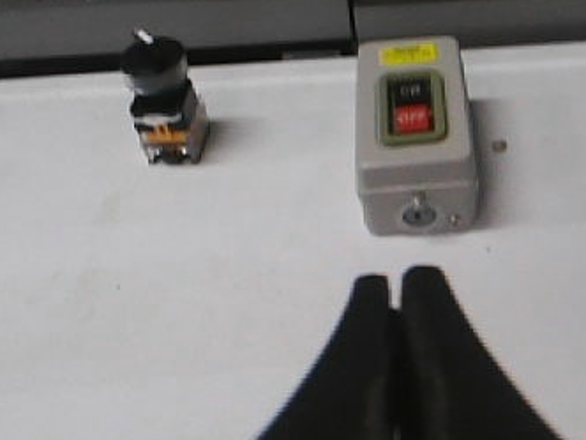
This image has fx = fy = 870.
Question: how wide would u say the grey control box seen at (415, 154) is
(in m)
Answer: about 0.055 meters

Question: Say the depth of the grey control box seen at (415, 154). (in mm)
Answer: about 409 millimeters

